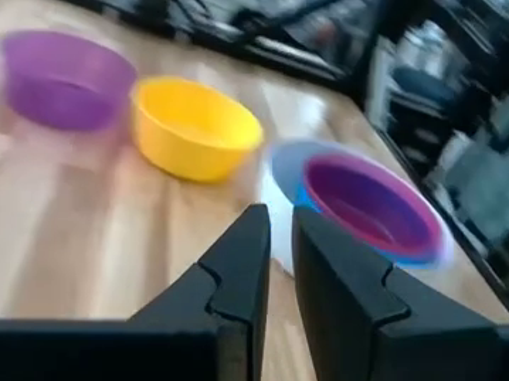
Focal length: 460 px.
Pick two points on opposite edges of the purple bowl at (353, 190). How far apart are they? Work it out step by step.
Actual size ≈ 12.9 cm
Edge pixels: (308, 161), (442, 249)
Size in the image = sqrt((442 - 308)^2 + (249 - 161)^2) = 160 px
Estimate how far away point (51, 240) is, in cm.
28.6
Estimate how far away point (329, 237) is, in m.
0.087
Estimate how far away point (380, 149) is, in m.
0.706
